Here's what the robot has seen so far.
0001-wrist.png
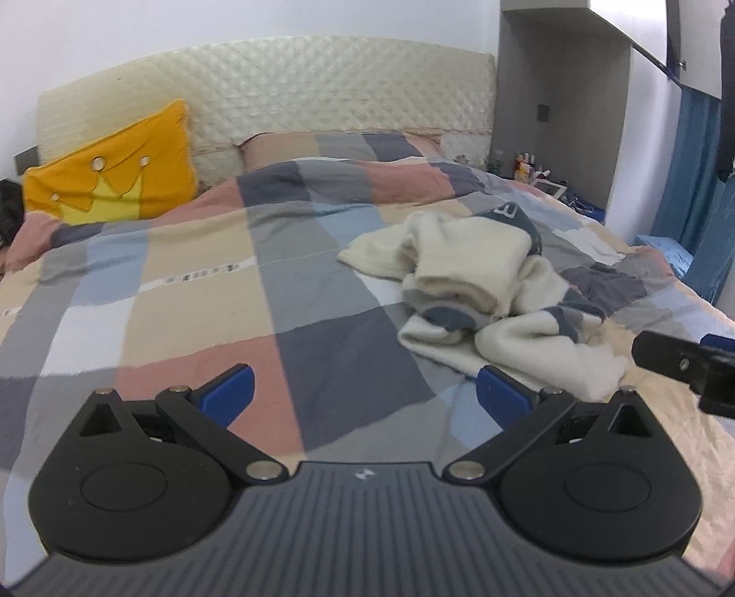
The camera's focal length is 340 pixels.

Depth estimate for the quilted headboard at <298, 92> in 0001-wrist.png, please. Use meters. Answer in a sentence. In camera coordinates, the quilted headboard at <298, 92> in 0001-wrist.png has a depth of 1.056 m.
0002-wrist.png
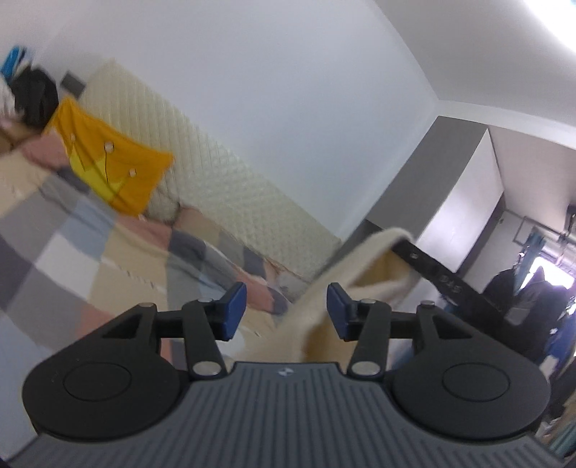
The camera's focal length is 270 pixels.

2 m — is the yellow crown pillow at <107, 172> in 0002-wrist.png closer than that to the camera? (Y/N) Y
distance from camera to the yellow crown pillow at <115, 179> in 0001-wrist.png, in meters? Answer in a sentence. Looking through the camera, the yellow crown pillow at <115, 179> in 0001-wrist.png is about 0.821 m away.
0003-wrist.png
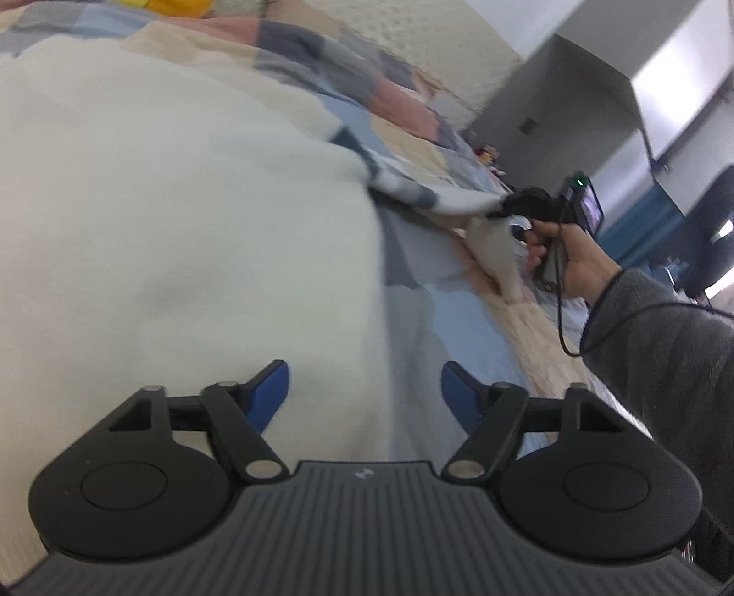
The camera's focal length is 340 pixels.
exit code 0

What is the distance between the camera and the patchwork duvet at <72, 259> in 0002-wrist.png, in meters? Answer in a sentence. Looking through the camera, the patchwork duvet at <72, 259> in 0002-wrist.png is about 0.661 m away.
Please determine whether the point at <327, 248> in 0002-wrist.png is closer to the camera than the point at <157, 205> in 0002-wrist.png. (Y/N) N
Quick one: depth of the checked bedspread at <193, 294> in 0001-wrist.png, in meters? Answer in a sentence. The checked bedspread at <193, 294> in 0001-wrist.png sits 0.585 m from the camera.
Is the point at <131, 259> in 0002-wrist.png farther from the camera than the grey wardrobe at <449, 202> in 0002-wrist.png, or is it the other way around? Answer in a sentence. Seen from the camera, of the point at <131, 259> in 0002-wrist.png and the grey wardrobe at <449, 202> in 0002-wrist.png the further one is the grey wardrobe at <449, 202> in 0002-wrist.png.
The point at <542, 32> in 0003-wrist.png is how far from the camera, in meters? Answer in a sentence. The z-distance from the camera to the point at <542, 32> in 0003-wrist.png is 1.107 m.
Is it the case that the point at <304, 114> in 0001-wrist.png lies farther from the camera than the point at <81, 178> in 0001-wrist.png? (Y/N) Y
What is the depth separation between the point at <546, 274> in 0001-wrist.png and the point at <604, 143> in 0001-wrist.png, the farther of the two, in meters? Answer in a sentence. Taking the point at <546, 274> in 0001-wrist.png as the reference, the point at <604, 143> in 0001-wrist.png is farther away by 0.706 m.
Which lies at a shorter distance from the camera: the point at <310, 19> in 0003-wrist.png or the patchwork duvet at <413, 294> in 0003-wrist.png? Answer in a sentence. From the camera's viewpoint, the closer of the point at <310, 19> in 0003-wrist.png and the patchwork duvet at <413, 294> in 0003-wrist.png is the patchwork duvet at <413, 294> in 0003-wrist.png.
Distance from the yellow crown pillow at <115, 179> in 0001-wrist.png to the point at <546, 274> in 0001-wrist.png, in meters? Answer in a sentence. The vector from the point at <546, 274> in 0001-wrist.png to the yellow crown pillow at <115, 179> in 0001-wrist.png has a length of 1.148 m.
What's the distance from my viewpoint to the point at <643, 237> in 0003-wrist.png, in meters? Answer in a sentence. The point at <643, 237> in 0003-wrist.png is at a depth of 1.795 m.
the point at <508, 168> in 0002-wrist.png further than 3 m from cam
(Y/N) N
